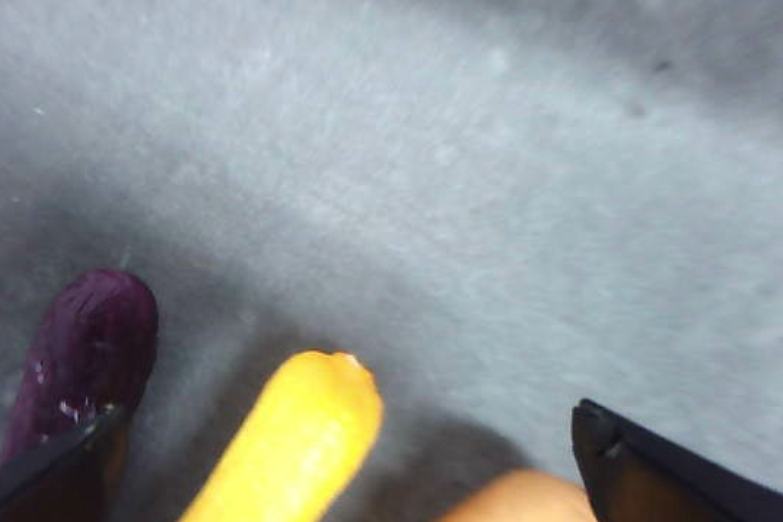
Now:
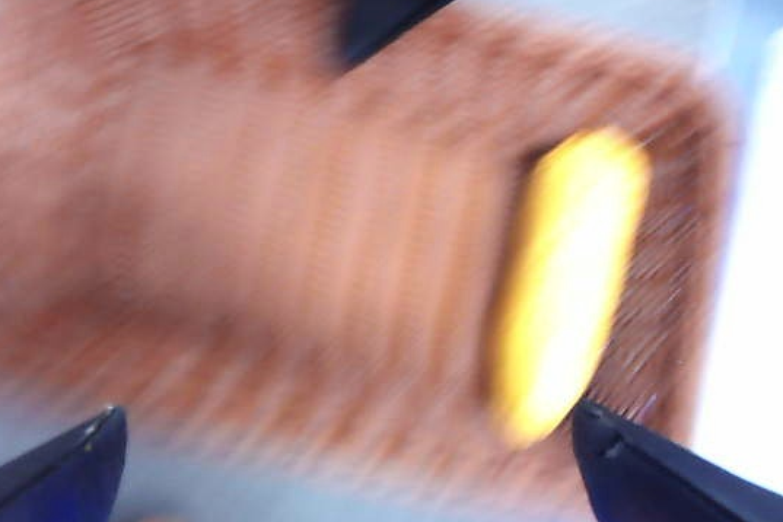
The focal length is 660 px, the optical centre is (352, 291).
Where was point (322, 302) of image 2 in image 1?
out of view
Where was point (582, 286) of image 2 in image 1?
out of view
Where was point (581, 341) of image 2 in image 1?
out of view
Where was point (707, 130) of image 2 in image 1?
out of view
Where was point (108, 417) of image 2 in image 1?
on the gripper
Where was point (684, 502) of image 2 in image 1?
on the gripper
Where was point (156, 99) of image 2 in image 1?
out of view
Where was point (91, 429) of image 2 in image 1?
on the gripper
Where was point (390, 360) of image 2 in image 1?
out of view
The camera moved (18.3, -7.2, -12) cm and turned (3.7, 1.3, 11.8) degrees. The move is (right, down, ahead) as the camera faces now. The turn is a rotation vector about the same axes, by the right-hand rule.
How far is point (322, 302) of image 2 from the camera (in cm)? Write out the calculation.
Match in image 1: out of view, so can't triangulate
Estimated depth: about 35.0 cm
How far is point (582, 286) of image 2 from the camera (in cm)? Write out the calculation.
Match in image 1: out of view, so can't triangulate
Estimated depth: about 31.6 cm
